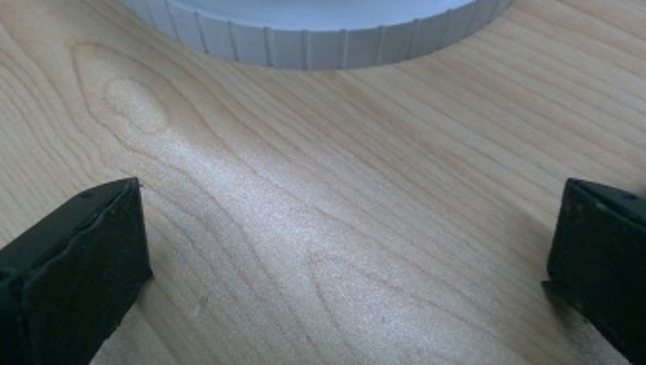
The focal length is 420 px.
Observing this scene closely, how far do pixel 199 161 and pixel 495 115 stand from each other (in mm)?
81

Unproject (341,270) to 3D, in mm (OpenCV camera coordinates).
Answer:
(4, 20, 96)

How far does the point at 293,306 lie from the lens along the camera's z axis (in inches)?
3.64

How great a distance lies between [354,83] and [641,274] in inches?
3.09

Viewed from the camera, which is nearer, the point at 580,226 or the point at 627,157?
the point at 580,226

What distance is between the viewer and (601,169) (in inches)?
4.26

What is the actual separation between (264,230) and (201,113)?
38 mm

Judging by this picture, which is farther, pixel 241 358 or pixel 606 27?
pixel 606 27

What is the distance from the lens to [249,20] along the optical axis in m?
0.109

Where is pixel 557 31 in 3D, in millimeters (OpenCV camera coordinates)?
(72, -47, 128)

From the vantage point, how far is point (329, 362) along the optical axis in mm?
88

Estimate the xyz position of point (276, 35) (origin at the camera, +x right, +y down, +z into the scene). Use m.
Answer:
(-0.013, -0.039, 0.109)

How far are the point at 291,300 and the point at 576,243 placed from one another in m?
0.058

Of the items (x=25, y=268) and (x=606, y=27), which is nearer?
(x=25, y=268)

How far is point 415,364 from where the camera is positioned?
8.8 cm

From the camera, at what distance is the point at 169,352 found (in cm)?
8.8

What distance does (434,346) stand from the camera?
0.090 m

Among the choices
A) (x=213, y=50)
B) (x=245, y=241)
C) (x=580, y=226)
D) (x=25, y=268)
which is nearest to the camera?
(x=25, y=268)

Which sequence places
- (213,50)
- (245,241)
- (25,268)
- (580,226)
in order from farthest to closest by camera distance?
(213,50) > (245,241) > (580,226) > (25,268)

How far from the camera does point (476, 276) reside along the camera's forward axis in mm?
96

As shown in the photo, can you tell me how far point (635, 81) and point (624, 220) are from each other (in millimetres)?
76

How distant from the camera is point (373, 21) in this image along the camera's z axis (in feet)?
0.360
